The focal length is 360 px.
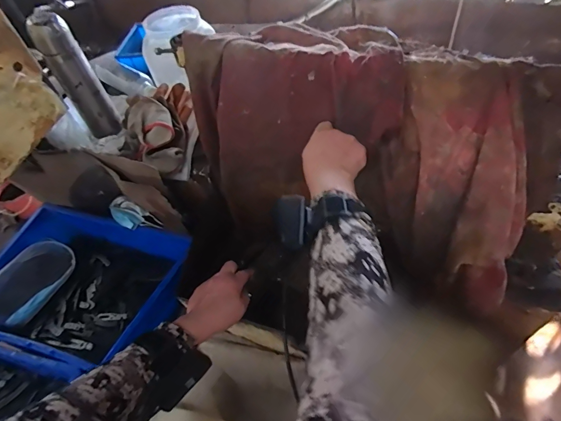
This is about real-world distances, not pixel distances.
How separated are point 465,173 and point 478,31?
79.49 inches

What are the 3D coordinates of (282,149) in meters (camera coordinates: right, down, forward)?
(0.005, -0.100, 0.599)

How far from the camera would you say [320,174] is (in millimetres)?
460

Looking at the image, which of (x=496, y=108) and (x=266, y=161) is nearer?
(x=496, y=108)

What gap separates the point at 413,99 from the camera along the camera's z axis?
0.523m

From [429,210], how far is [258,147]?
294 millimetres

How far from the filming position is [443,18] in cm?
209.2

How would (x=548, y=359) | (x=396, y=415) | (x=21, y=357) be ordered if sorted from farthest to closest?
1. (x=548, y=359)
2. (x=396, y=415)
3. (x=21, y=357)

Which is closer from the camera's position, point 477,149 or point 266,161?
point 477,149

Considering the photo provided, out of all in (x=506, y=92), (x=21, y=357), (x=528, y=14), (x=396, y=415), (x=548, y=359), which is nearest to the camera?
(x=506, y=92)

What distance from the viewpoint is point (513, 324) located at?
75.4 cm

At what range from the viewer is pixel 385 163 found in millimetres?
564

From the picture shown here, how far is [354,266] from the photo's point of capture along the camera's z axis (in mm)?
316

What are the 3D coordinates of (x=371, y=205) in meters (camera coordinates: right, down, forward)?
(0.153, -0.008, 0.600)

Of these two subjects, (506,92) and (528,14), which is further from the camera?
(528,14)

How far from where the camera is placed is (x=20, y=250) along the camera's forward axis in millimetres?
845

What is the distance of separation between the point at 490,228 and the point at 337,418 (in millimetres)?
415

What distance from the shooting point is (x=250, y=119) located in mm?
594

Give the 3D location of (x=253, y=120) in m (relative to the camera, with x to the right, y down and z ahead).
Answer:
(-0.042, -0.145, 0.593)

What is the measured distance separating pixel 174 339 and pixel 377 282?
29.7cm

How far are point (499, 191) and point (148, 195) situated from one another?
594 mm

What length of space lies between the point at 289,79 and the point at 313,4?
1974mm

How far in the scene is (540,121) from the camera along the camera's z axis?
49.6 cm
